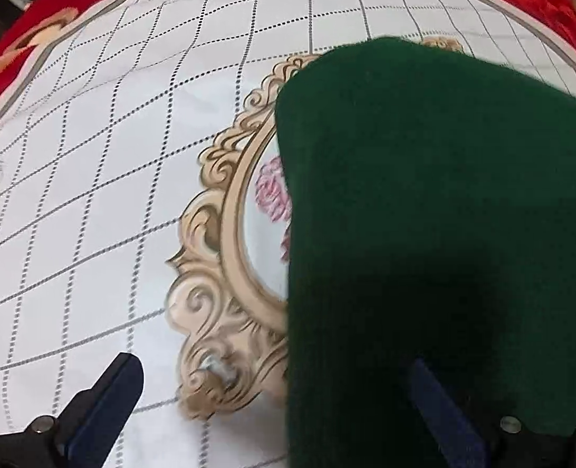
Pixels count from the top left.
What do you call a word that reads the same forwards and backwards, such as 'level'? A word like that is called a palindrome.
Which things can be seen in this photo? A dark green piece of fabric, a white patterned covering with a tan scroll design, some red at the upper corners, and two dark gripper tips at the bottom.
I'd like the distance from the camera to the spot at pixel x=180, y=258. (Unit: millimeters) About 190 mm
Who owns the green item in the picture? The photo can't tell us that.
Compute the norm of the vector from the white cloth @ x=71, y=197 to the spot at pixel x=240, y=260. (Unit: millimeters) About 145 mm
What distance is there between the spot at pixel x=117, y=274 and the spot at pixel x=180, y=258? (Unit: millimeters) About 45 mm
Work out how far the white cloth @ x=71, y=197 is from the camera's viewpoint. (Unit: millimeters) About 206 mm
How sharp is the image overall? Somewhat soft and slightly blurry.
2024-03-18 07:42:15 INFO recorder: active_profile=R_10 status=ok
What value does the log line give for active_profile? R_10
